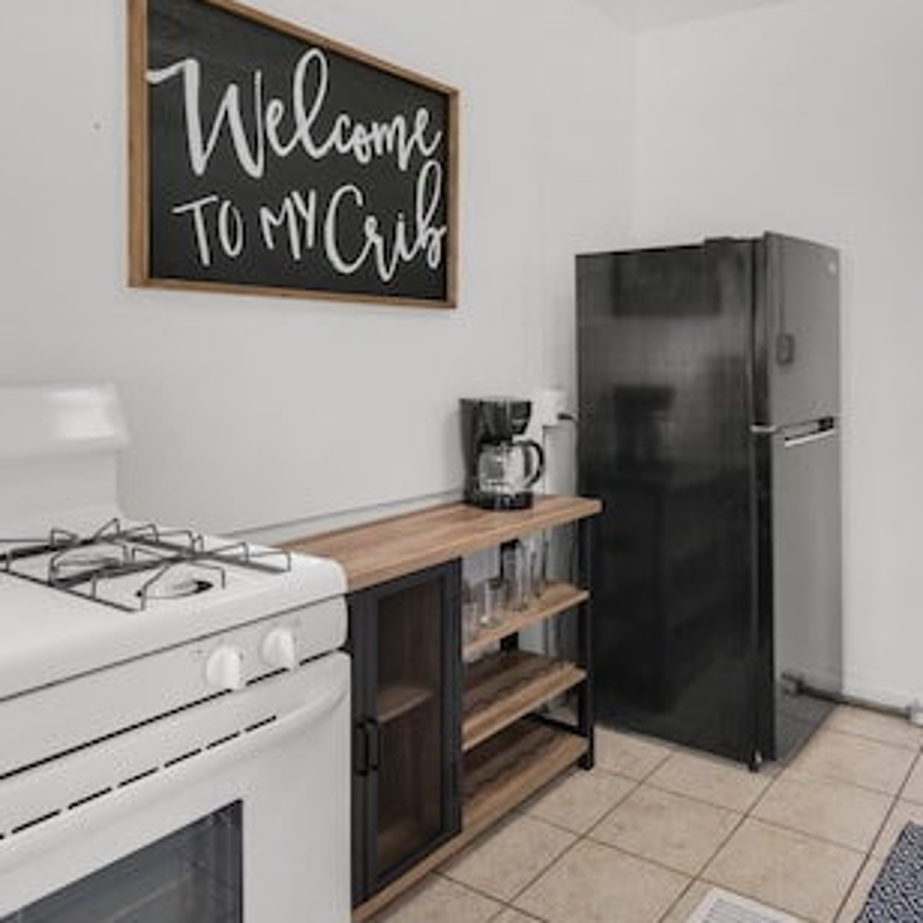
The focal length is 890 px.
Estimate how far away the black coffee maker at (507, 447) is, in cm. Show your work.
Edge pixels: (502, 397), (502, 510)
True span ≈ 31.1 cm
Span in the image = 510 − 397 = 113 px
Depth = focal length × true span ÷ span in the image = 890 × 31.1 ÷ 113 = 244.9 cm
